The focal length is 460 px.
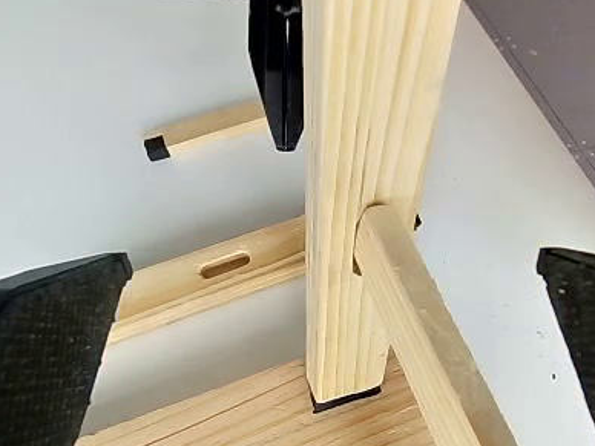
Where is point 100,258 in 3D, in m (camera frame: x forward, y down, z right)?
(0.090, 0.007, -0.037)

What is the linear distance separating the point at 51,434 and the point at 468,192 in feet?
1.028

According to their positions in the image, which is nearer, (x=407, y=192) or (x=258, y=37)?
(x=407, y=192)

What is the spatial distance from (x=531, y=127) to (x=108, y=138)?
33.5cm

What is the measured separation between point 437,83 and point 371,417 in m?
0.172

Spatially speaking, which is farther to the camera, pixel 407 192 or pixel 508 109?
pixel 508 109

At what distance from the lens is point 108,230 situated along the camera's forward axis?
33.3cm

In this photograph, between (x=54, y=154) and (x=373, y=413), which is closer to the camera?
(x=373, y=413)

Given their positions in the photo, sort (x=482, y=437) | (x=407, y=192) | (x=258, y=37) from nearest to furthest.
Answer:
1. (x=482, y=437)
2. (x=407, y=192)
3. (x=258, y=37)

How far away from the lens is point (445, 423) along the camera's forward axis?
0.412 ft

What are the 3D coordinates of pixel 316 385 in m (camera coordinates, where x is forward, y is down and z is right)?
(0.224, 0.079, 0.010)

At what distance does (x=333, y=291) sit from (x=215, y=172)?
204 mm

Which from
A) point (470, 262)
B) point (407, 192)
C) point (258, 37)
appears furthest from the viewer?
point (470, 262)

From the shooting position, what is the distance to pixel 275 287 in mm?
301

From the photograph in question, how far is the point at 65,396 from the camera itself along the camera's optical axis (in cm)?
7.4

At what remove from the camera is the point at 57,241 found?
330 millimetres

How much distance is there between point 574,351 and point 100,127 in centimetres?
38.2

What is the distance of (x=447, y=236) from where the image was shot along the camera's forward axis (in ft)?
1.030

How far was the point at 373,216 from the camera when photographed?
0.149 m

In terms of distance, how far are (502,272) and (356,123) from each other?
213 millimetres

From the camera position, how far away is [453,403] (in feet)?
0.386

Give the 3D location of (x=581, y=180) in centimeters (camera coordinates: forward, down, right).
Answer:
(33.1, -3.1, 20.7)

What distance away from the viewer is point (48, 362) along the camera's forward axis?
71 millimetres
